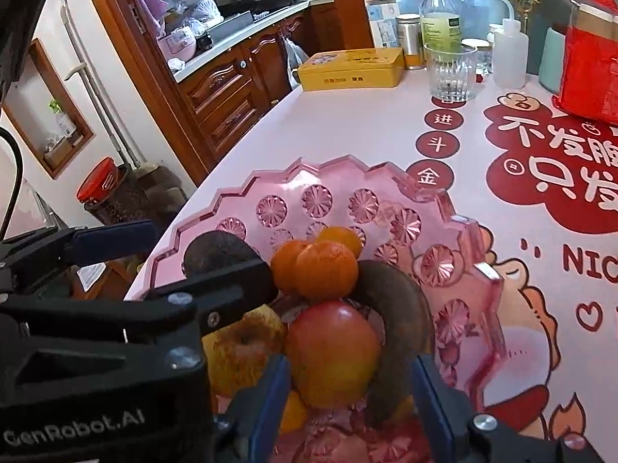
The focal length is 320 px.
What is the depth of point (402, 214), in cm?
24.3
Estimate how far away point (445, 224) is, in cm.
21.4
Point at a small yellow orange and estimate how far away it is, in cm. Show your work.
Location: (344, 235)
Edges: (322, 230), (362, 247)
Size in the image = √((362 − 322)² + (247 − 230)²) = 43 px
Actual size ≈ 3.5 cm
Distance = focal length × actual size ÷ size in the image = 320 × 3.5 ÷ 43 = 26.0 cm
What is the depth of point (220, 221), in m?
0.274
